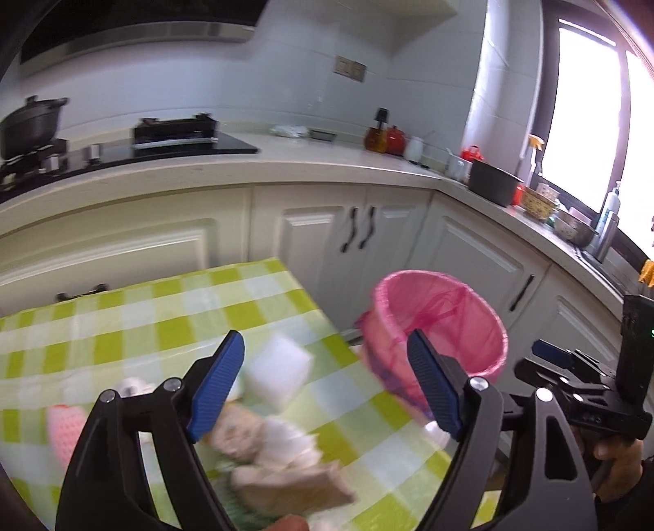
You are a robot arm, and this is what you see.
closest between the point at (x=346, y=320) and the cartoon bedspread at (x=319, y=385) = not in frame
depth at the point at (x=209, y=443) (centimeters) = 16
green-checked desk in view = yes
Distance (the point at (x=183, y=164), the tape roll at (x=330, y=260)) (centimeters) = not in the image
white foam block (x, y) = (x=278, y=372)
